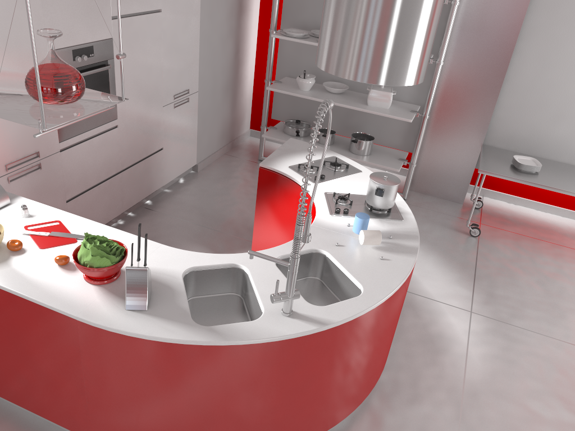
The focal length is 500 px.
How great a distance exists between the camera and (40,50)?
2.95m

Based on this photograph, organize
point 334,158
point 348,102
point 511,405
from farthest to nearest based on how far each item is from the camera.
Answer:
point 348,102 > point 334,158 > point 511,405

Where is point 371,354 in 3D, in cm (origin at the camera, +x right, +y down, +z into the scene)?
(43, 71, 253)

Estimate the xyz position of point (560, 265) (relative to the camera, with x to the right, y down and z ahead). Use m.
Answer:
(2.44, 0.44, 4.45)

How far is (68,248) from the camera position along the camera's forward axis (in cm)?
238

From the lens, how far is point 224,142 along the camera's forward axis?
568cm

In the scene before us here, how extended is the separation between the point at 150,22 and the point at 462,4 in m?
2.75

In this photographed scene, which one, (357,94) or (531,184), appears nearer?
(531,184)

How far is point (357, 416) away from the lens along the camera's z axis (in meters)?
2.80

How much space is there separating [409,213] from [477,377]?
1.13m

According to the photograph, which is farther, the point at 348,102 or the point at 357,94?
the point at 357,94

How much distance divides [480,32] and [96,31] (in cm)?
330

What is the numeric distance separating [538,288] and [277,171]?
2411mm

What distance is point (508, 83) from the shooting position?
470 cm

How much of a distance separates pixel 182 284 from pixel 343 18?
157 cm

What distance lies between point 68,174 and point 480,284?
326 cm

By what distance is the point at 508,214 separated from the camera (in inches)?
205

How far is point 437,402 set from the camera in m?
2.95

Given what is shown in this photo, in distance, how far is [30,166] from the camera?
3.13m

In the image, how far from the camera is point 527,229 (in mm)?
4967

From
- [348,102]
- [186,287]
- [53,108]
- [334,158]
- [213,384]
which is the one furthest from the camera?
[348,102]

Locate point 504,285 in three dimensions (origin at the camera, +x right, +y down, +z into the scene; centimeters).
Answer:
(178, 57, 408)

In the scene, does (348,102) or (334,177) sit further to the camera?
(348,102)
